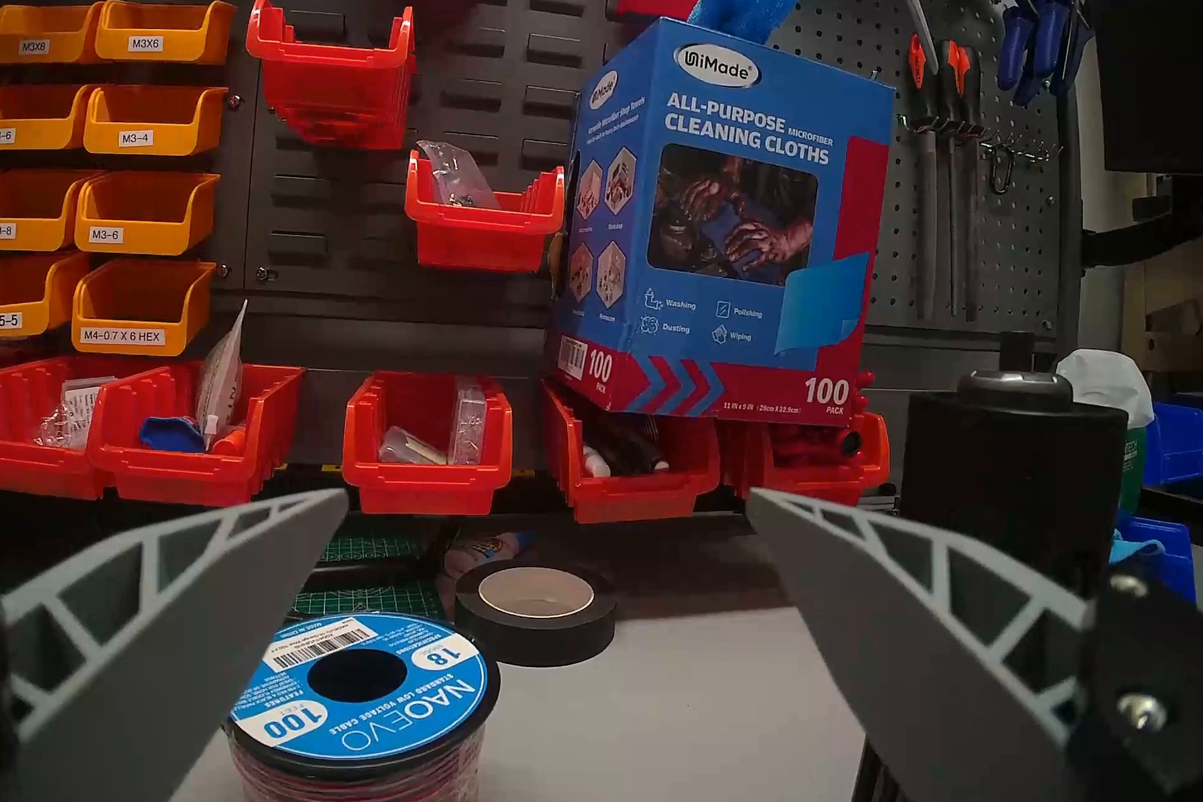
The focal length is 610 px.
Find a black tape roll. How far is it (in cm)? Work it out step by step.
Location: (532, 615)
Edges: (455, 606), (614, 622)
Size in the image = sqrt((614 - 455)^2 + (622 - 606)^2) = 160 px
Physical size ≈ 10.3 cm
Depth = focal length * physical size / size in the image = 610 * 10.3 / 160 = 39.3 cm
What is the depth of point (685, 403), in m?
0.378
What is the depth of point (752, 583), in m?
0.502
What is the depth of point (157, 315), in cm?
49.8
